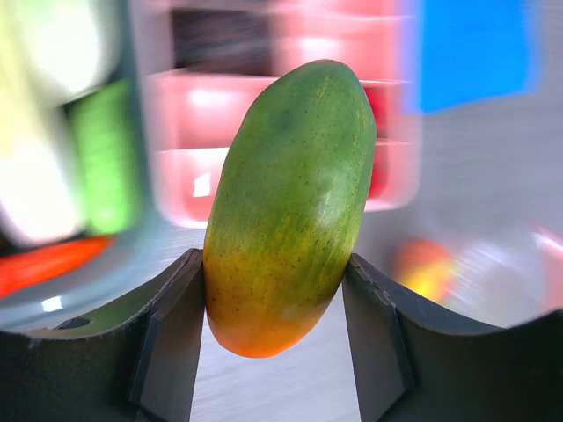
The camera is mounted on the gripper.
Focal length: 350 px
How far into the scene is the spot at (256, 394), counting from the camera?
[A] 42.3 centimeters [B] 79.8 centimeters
[A]
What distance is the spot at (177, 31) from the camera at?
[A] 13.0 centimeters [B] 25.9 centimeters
[B]
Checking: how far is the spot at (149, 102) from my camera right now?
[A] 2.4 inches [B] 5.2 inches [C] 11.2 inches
[C]
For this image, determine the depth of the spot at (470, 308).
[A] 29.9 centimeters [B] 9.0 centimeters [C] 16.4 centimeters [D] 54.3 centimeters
[D]
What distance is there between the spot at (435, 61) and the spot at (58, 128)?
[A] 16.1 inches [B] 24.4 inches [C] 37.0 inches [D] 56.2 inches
[A]
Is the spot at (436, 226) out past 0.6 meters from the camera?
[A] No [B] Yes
[A]
